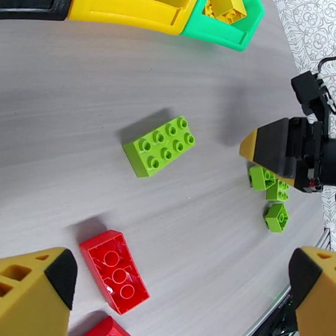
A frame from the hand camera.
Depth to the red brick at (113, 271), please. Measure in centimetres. I'd say 17.0 centimetres.
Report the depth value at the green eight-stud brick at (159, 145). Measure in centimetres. Roughly 22.0 centimetres from the viewpoint.
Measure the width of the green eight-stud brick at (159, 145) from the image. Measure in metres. My estimate is 0.032 metres.
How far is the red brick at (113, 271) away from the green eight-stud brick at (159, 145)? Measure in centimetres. Around 11.1 centimetres.
